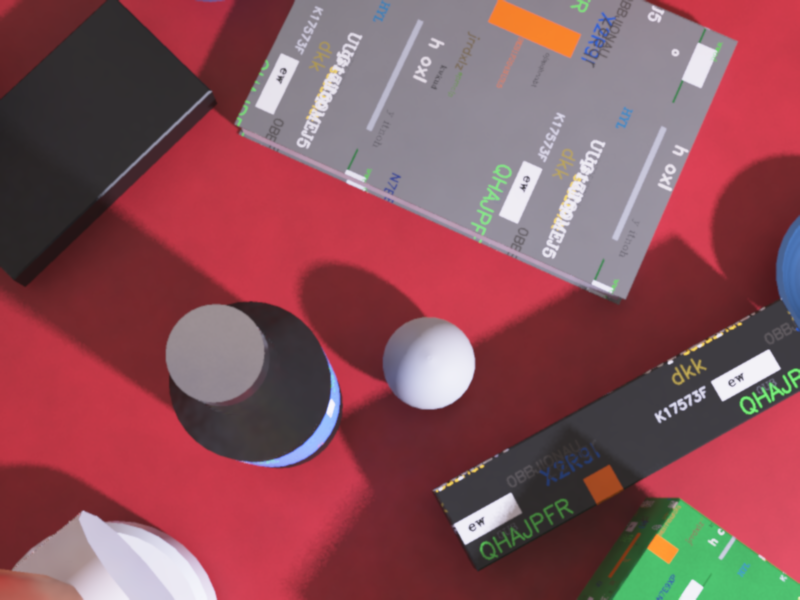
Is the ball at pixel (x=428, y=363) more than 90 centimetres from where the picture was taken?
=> Nope
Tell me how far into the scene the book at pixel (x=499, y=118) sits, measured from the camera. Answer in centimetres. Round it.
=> 63 centimetres
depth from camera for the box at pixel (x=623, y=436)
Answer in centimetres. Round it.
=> 58 centimetres
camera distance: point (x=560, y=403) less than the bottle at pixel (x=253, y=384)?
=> Nope
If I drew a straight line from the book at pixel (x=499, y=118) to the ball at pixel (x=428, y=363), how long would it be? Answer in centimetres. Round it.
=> 13 centimetres
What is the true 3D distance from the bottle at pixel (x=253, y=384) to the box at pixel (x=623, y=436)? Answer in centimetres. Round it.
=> 24 centimetres
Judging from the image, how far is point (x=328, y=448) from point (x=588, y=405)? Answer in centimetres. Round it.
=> 13 centimetres
